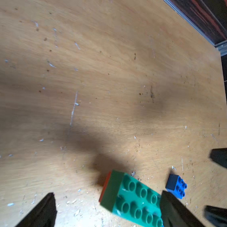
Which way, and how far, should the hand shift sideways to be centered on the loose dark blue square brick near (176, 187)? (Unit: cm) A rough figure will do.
For the loose dark blue square brick near (176, 187): 14 cm right.
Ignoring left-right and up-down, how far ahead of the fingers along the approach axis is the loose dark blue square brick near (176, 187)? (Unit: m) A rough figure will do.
The loose dark blue square brick near (176, 187): 0.12 m.
